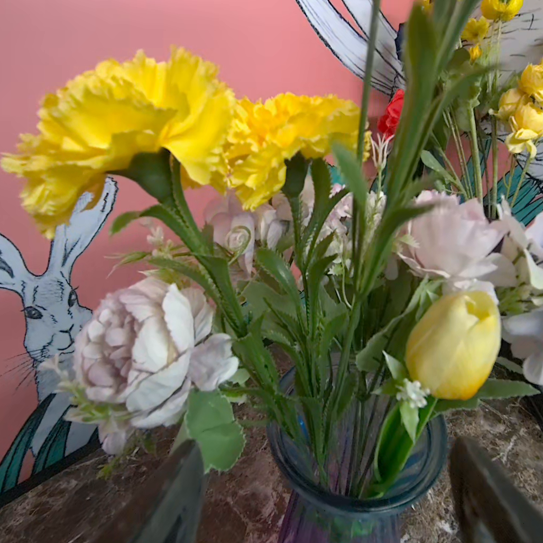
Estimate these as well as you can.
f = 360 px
Q1. gripper to the yellow tulip bud located at (454, 341): go left or go right?
A1. Right

Q2. If the gripper moves 1.9 centimetres in the direction it points, is it still short of the yellow tulip bud located at (454, 341), or not? Reply YES or NO.
A2. YES

